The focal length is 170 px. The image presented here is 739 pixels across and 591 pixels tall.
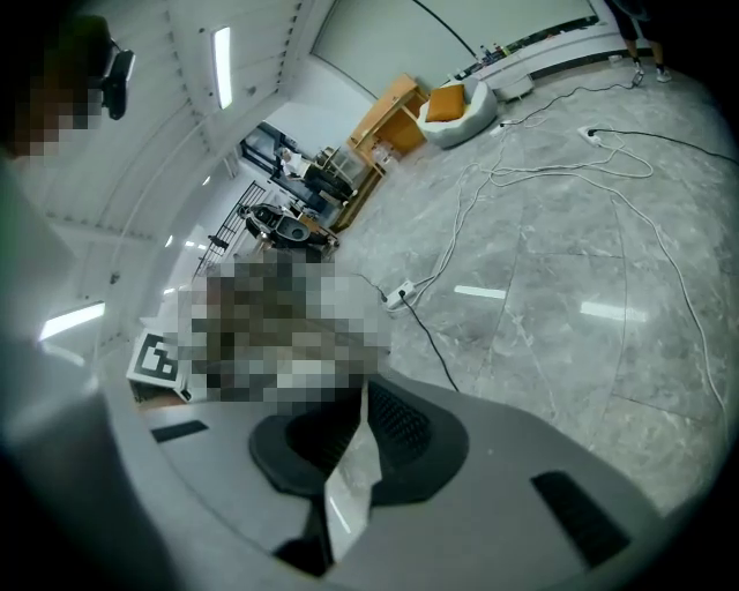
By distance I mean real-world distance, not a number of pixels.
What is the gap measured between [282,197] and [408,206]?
251.96 inches

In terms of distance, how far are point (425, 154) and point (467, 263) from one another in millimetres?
2045

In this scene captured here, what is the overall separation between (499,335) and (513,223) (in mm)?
523

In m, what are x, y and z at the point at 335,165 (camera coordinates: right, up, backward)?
(-0.692, 2.747, -3.407)

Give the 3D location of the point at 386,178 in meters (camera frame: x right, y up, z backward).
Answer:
(0.345, 1.920, -2.742)

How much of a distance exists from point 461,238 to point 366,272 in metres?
0.845

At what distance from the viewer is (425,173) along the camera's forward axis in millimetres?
1618

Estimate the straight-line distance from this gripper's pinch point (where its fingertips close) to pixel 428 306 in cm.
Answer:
77.7

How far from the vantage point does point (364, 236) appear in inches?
80.84

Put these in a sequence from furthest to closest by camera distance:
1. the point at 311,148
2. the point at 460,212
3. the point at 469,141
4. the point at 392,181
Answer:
1. the point at 311,148
2. the point at 392,181
3. the point at 469,141
4. the point at 460,212

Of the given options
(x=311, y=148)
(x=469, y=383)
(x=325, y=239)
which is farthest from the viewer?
(x=311, y=148)

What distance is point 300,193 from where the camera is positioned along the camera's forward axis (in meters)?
5.530

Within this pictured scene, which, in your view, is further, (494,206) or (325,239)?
(325,239)

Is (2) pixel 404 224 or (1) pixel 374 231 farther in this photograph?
(1) pixel 374 231

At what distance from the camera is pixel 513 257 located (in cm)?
58.0

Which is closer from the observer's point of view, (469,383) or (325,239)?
(469,383)

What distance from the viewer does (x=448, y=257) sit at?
0.866m

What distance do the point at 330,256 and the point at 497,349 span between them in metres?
2.608

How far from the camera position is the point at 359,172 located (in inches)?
144.98

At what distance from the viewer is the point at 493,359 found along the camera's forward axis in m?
0.483

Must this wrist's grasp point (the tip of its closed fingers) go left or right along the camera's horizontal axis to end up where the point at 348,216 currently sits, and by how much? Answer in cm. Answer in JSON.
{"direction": "left", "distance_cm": 31.6}

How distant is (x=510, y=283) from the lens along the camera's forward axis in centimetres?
55.1

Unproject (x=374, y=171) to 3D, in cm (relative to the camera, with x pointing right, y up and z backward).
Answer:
(17.0, 240.5, -319.5)

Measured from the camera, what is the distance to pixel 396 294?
1.009 metres

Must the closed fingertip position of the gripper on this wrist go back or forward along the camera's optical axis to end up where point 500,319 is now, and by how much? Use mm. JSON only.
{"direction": "forward", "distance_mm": 422}

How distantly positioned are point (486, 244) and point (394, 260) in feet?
2.171

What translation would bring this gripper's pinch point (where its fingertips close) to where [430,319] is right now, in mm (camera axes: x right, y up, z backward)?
(302, -90, -670)
